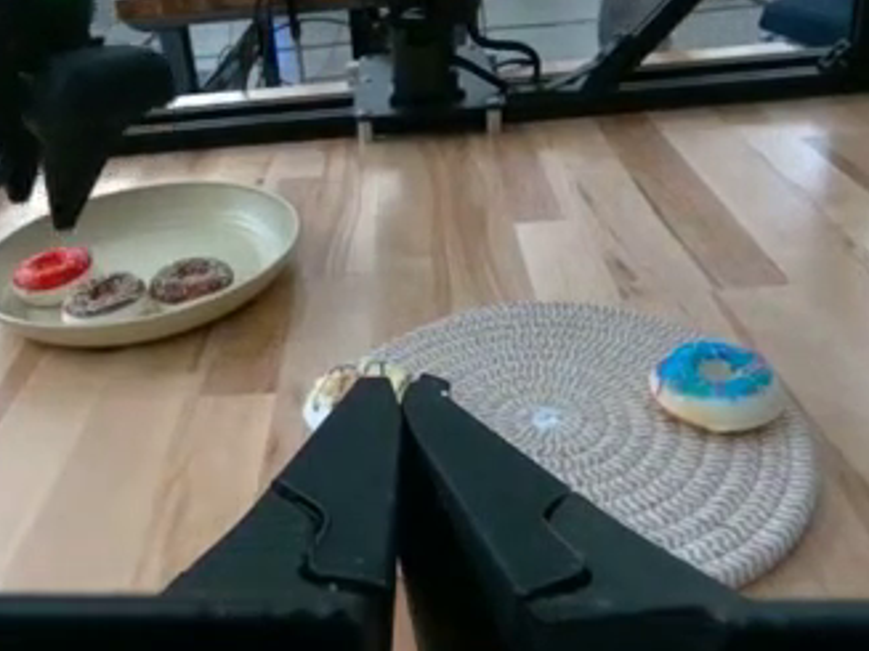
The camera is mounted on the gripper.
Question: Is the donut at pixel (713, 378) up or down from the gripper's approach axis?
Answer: You'd move down.

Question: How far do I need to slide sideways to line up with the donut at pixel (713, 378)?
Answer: 14.8 cm to the right, more or less.

